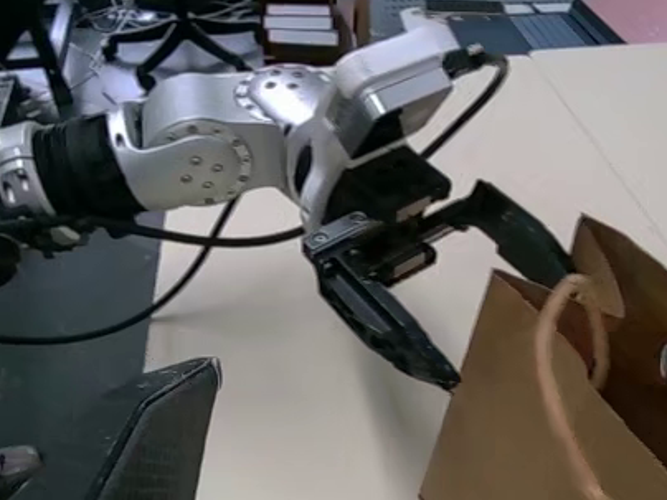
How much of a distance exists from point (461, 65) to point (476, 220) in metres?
0.074

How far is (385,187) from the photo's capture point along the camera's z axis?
0.279m

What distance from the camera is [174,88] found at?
347 mm

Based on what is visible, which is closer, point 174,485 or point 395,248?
point 174,485

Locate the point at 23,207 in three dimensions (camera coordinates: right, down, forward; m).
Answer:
(-0.163, -0.022, 0.357)

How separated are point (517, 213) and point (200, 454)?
0.700 feet

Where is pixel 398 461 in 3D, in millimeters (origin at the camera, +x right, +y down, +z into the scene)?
(36, 116, 347)

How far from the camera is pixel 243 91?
348 millimetres

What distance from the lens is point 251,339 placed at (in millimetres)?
414

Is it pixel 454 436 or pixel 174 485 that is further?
pixel 454 436

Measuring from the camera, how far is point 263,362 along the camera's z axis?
40.2 cm

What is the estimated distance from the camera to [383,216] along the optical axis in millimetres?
276

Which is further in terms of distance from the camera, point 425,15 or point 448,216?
point 425,15

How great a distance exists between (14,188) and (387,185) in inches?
8.04

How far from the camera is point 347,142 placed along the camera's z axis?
0.268 meters

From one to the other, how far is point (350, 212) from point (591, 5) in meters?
1.026

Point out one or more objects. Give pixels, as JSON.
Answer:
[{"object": "bag", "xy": [605, 487]}]

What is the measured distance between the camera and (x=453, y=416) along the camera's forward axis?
26.7 cm
